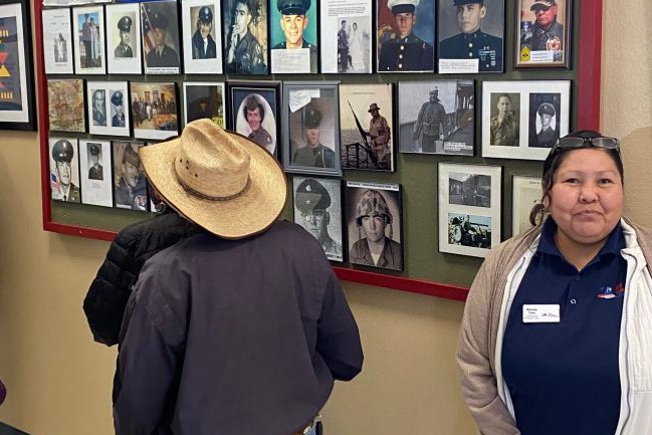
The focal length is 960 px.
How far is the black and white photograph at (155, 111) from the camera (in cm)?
341.0
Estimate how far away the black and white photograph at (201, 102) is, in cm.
322.1
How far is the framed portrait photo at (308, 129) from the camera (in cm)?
290.4
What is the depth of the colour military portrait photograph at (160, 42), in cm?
332.6
